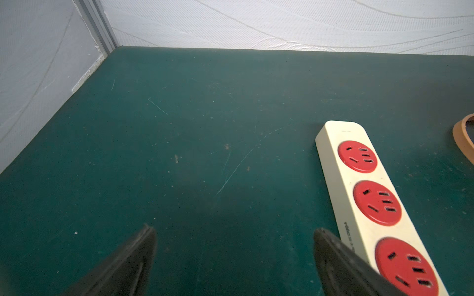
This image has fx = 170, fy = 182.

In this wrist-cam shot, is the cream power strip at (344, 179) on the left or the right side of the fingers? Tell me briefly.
The cream power strip at (344, 179)? right.

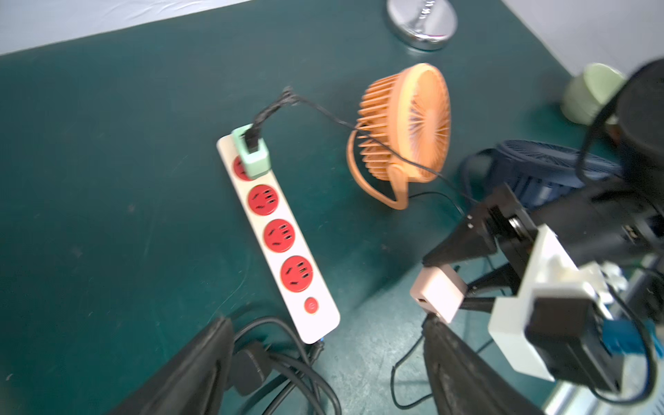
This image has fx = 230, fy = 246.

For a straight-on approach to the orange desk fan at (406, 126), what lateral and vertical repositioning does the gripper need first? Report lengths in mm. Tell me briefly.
Jog 81 millimeters to the right and 45 millimeters up.

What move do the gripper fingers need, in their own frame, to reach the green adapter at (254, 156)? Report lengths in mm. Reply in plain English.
Roughly 76 millimeters to the left, 19 millimeters up and 169 millimeters forward.

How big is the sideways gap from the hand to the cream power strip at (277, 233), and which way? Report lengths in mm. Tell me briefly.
About 58 millimeters to the left.

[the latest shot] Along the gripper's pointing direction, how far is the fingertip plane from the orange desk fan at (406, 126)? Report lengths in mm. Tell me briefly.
The orange desk fan at (406, 126) is 186 millimeters ahead.

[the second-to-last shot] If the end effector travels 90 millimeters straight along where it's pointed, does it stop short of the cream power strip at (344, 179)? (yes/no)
No

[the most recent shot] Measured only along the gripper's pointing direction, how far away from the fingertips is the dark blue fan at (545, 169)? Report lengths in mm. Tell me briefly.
194 millimeters along the approach axis.

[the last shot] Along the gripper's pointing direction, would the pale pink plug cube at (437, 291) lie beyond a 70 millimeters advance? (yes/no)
Yes

